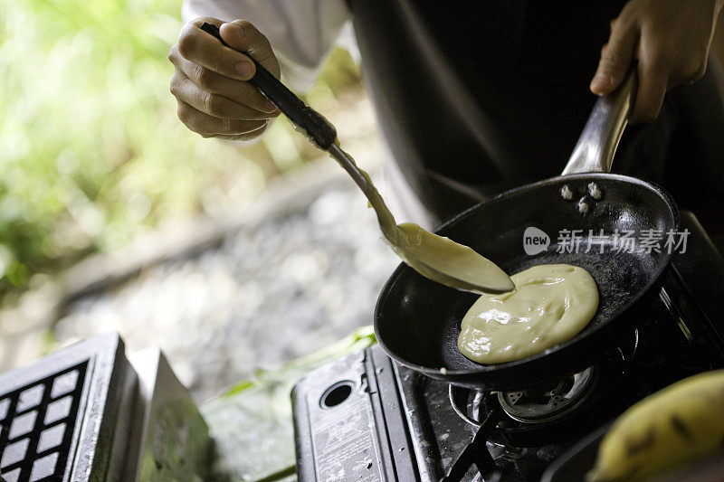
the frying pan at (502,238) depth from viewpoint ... 72.5 cm
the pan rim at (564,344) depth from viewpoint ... 52.3 cm
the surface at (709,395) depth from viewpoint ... 41.9 cm
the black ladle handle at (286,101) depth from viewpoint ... 60.3 cm
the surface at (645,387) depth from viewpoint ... 55.4 cm
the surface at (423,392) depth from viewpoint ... 62.6 cm
